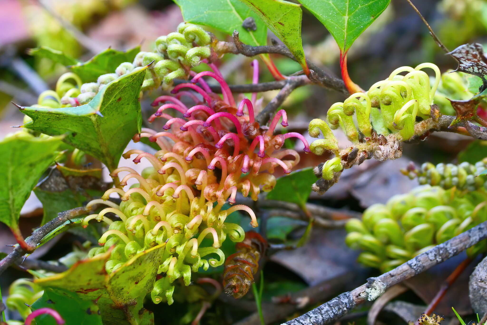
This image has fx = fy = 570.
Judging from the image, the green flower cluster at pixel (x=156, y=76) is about 2.0 in long.
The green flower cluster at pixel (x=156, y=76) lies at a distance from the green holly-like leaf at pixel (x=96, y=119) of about 0.9 in.
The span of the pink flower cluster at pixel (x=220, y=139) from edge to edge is 1.6 in.
